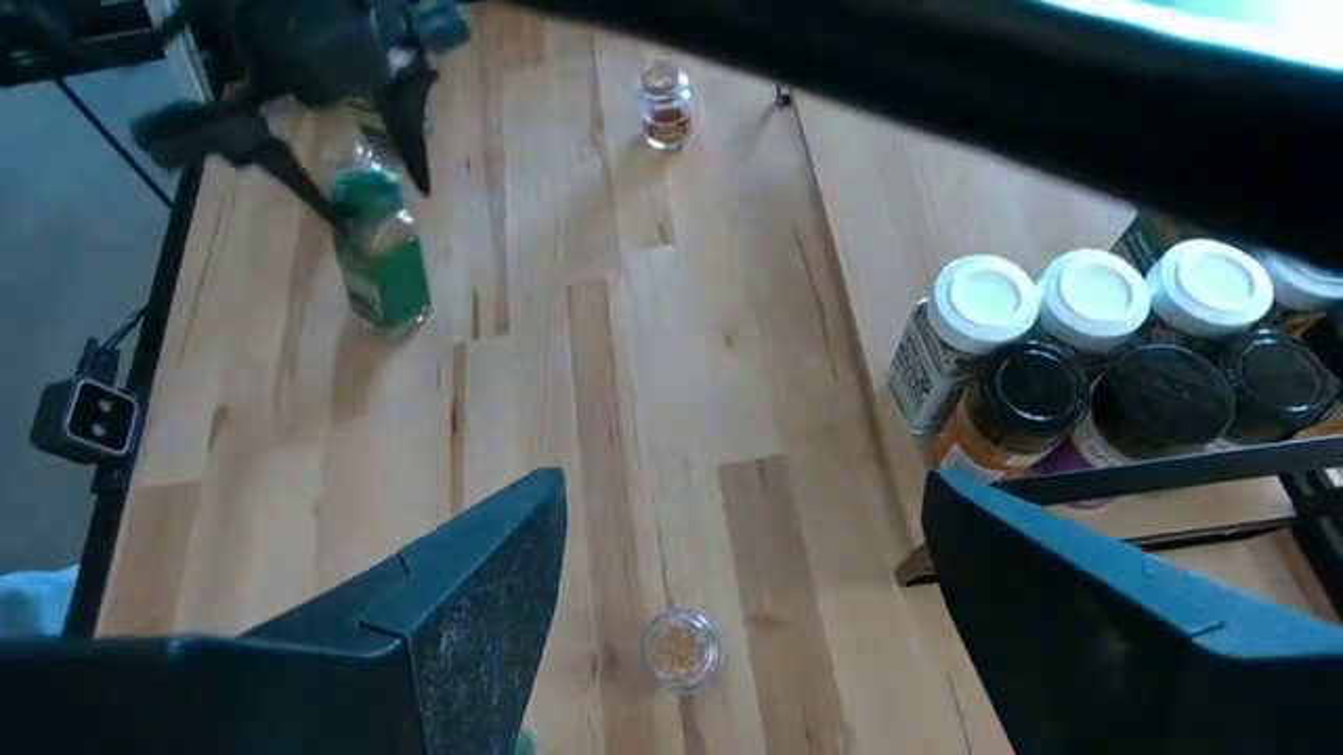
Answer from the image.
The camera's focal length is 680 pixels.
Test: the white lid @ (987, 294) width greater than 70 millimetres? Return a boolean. False
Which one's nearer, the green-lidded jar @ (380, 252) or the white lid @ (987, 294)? The white lid
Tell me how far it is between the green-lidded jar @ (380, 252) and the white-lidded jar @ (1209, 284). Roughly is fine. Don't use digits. Four hundred forty-four millimetres
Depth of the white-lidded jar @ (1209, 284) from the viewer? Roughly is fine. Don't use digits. Two hundred ninety millimetres
